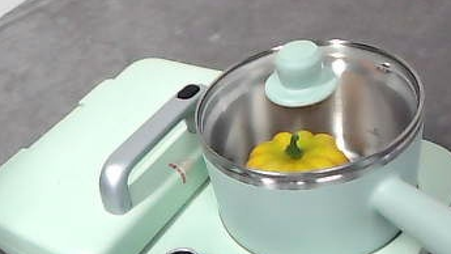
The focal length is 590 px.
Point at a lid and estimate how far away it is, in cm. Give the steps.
Location: (369, 93)
Opposite edges: (196, 118), (421, 109)
Size in the image = √((421 − 196)² + (118 − 109)²) = 225 px
True size ≈ 15.2 cm
Depth = focal length × true size ÷ size in the image = 590 × 15.2 ÷ 225 = 39.9 cm
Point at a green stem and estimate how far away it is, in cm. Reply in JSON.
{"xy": [293, 152], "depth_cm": 43.4}
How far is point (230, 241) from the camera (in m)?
0.460
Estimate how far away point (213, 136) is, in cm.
43.9
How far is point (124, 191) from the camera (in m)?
0.456
